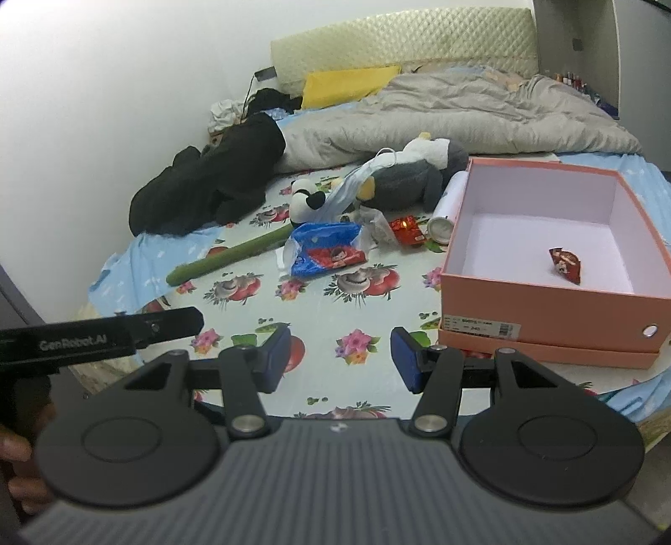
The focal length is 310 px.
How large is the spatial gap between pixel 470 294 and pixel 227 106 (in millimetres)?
2084

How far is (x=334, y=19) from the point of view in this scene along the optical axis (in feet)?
5.53

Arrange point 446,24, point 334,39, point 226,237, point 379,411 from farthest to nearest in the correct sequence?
point 334,39 → point 446,24 → point 226,237 → point 379,411

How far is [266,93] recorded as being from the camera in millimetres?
1925

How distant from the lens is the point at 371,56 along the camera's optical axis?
5.753 feet

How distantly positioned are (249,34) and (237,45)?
5.22 inches

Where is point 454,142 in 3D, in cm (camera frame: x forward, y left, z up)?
(64.2, -25.8, 26.4)

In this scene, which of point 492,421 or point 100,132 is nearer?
point 492,421

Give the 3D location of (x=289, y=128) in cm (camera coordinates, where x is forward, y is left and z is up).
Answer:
(121.2, 21.5, 54.4)

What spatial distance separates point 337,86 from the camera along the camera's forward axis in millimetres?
1749

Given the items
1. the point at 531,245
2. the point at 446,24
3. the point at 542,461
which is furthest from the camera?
the point at 446,24

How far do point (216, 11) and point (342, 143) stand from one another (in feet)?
6.51

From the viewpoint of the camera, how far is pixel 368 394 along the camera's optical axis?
34.8 cm

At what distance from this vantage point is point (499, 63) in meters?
1.54

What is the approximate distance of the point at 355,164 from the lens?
0.91 m

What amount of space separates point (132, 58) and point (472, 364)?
1993mm

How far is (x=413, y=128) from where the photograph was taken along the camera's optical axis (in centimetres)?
81.2

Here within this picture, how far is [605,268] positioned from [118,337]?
607 millimetres

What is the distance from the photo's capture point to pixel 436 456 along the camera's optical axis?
0.04 metres

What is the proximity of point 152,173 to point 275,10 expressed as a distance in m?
1.45

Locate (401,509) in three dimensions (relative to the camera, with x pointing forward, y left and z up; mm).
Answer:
(34, -9, -37)

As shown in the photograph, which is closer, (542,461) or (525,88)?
(542,461)

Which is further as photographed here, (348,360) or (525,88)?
(525,88)
